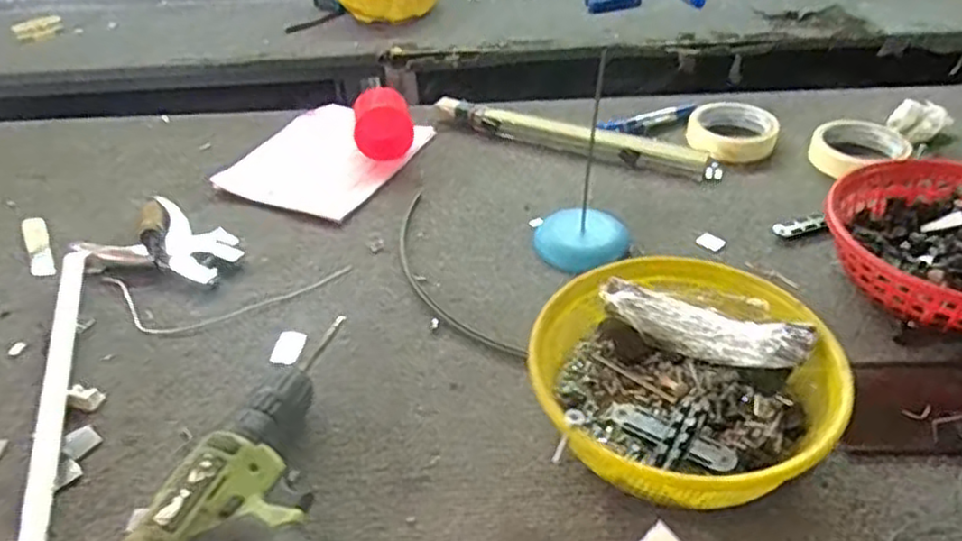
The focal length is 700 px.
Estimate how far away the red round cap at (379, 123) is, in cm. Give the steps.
Endpoints: (383, 86), (383, 161)
Real size: about 8.5 cm
Apparent size = 161 - 86 = 75 px
Depth = focal length * real size / apparent size = 700 * 8.5 / 75 = 79.3 cm
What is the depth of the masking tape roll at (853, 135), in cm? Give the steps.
Endpoints: (809, 161), (901, 135)
Real size: about 10.1 cm
Apparent size = sqrt((901 - 809)^2 + (161 - 135)^2) = 96 px
Depth = focal length * real size / apparent size = 700 * 10.1 / 96 = 73.6 cm
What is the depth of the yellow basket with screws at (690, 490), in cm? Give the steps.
Endpoints: (529, 378), (855, 380)
Real size: about 21.8 cm
Apparent size = sqrt((855 - 529)^2 + (380 - 378)^2) = 326 px
Depth = focal length * real size / apparent size = 700 * 21.8 / 326 = 46.8 cm
